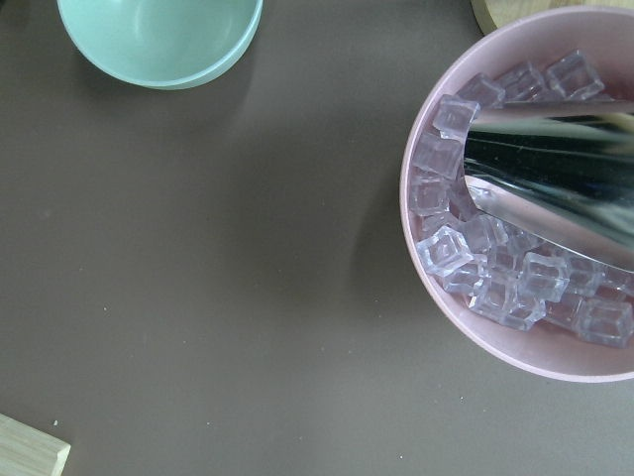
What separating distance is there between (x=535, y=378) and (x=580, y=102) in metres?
0.198

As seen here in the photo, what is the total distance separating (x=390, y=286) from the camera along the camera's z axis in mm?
342

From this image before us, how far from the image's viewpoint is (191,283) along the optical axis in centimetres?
34.7

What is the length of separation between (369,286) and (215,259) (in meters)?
0.118

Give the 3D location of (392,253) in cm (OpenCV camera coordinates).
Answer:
(5.6, 1.3, 34.2)

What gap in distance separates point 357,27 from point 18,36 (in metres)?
0.261

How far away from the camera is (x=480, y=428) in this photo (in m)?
0.340

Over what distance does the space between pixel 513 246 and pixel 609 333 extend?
0.242 feet

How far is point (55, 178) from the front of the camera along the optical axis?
0.351m

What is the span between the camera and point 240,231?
13.63 inches

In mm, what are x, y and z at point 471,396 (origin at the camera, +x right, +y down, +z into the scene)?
(113, 118, 340)

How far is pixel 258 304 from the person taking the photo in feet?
1.134

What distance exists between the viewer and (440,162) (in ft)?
0.898

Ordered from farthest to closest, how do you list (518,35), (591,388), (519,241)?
(591,388), (519,241), (518,35)

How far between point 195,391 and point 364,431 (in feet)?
0.428

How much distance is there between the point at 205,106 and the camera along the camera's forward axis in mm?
347

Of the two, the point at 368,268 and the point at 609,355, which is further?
the point at 368,268

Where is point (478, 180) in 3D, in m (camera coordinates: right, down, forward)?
(0.091, -0.031, 0.260)

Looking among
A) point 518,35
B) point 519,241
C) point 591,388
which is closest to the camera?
point 518,35

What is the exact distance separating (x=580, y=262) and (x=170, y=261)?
279 mm

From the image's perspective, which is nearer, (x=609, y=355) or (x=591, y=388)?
(x=609, y=355)

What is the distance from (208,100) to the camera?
1.140ft

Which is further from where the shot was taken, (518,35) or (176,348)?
(176,348)
